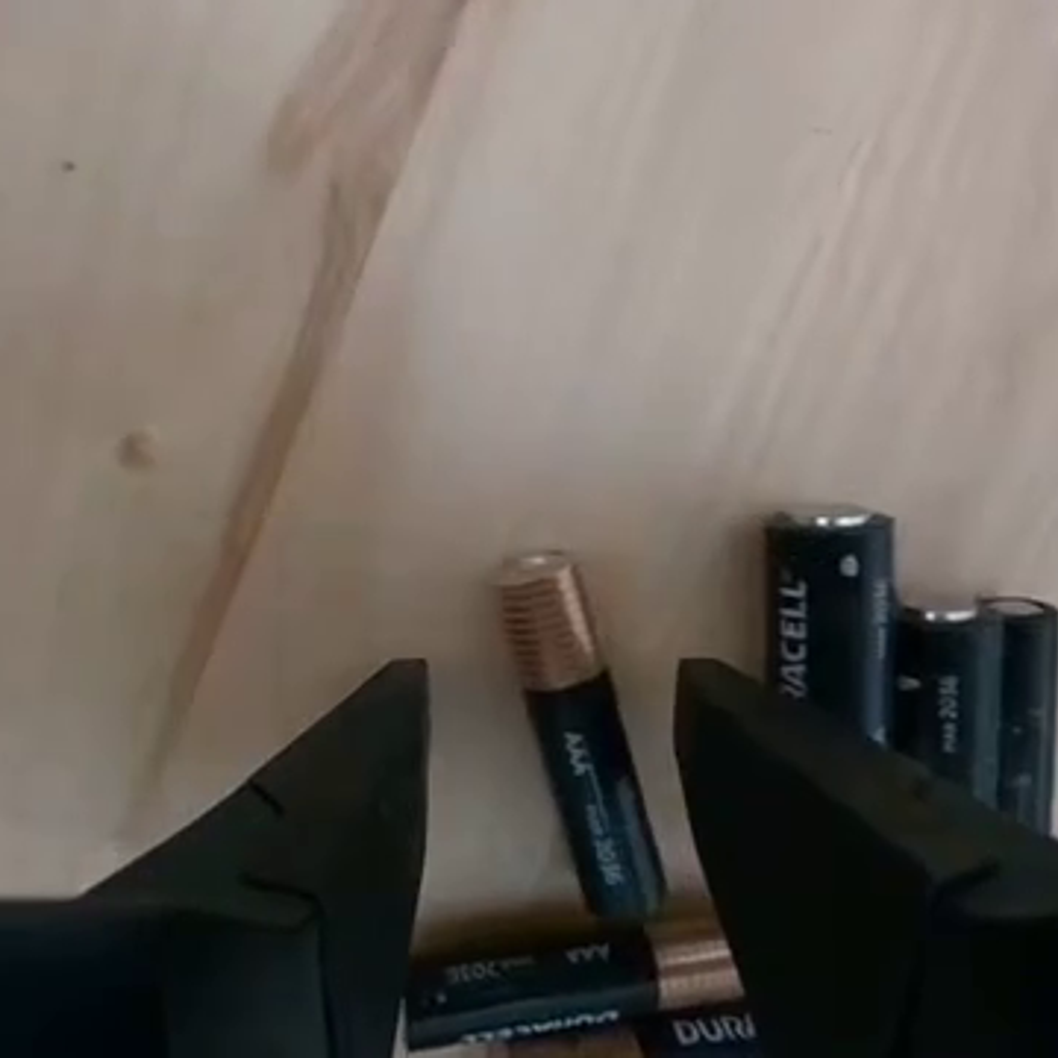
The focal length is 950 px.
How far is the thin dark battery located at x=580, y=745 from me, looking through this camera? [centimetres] About 10.6 cm.
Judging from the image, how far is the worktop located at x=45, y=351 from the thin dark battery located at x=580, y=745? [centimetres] About 7.0 cm.
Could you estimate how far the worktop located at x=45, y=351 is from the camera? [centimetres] About 9.5 cm.
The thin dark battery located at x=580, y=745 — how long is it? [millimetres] About 45 mm.
